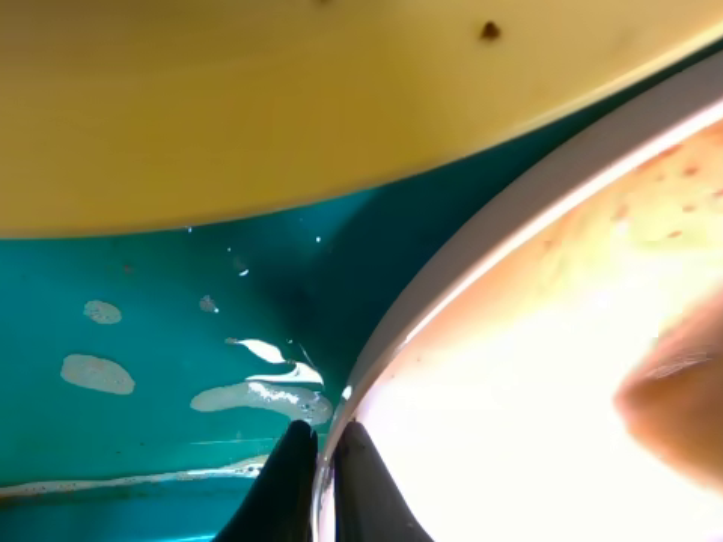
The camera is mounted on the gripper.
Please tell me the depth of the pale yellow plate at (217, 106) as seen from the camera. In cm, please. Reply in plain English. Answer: From where the picture was taken, the pale yellow plate at (217, 106) is about 5.8 centimeters away.
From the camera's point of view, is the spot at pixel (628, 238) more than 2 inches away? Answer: Yes
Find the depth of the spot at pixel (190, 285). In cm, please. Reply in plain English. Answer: The z-distance from the camera to the spot at pixel (190, 285) is 8.2 centimeters.
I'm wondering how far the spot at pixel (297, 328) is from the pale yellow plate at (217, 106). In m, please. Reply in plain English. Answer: distance from the pale yellow plate at (217, 106) to the spot at pixel (297, 328) is roughly 0.049 meters
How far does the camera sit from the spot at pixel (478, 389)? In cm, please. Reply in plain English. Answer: The spot at pixel (478, 389) has a depth from the camera of 11.7 centimeters.
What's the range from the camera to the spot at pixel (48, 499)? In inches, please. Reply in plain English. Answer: The range from the camera to the spot at pixel (48, 499) is 4.7 inches.
